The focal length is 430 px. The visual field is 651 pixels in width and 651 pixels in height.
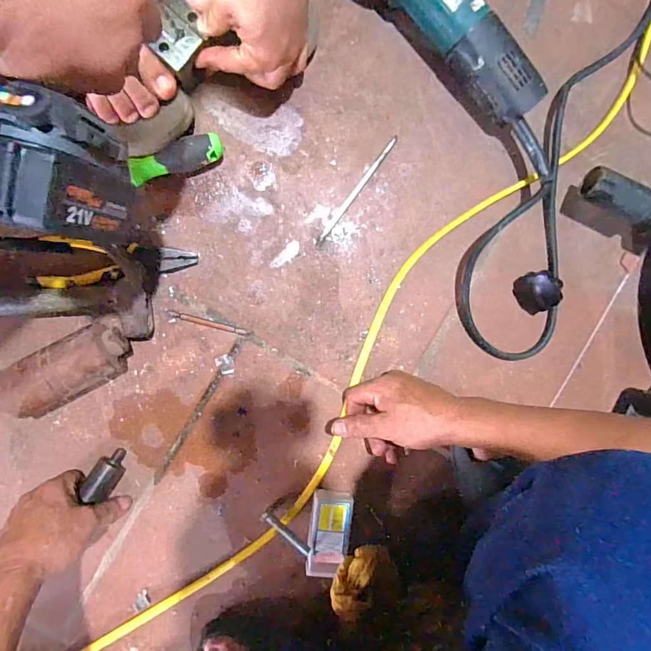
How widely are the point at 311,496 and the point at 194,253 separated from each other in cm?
31.0

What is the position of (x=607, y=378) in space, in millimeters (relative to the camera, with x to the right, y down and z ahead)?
(347, 65, 544)

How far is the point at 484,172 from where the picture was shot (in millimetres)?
513

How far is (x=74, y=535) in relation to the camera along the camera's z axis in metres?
0.399

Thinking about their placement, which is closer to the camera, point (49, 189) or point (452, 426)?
point (49, 189)

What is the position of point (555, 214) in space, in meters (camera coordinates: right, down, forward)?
(0.271, -0.132, 0.511)

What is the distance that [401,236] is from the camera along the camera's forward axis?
505 mm

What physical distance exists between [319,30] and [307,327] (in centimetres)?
34.2

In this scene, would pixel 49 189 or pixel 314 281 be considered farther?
pixel 314 281

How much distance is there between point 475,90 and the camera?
47.8 cm

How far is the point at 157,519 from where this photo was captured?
49.3cm

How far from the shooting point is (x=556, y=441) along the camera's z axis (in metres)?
0.369

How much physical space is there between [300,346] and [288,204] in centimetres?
16.6

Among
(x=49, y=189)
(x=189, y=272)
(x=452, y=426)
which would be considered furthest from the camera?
(x=189, y=272)

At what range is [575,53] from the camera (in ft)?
1.681

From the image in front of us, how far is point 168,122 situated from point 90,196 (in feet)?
0.716

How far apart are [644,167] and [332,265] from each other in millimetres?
405

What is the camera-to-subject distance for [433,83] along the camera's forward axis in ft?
1.637

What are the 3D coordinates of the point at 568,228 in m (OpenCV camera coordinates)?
(0.290, -0.118, 0.521)

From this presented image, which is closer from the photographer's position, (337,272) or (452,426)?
(452,426)

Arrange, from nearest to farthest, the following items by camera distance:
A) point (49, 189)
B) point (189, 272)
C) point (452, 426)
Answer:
point (49, 189)
point (452, 426)
point (189, 272)

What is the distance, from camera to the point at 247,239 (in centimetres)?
48.9

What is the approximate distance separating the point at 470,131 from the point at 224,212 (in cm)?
30.7
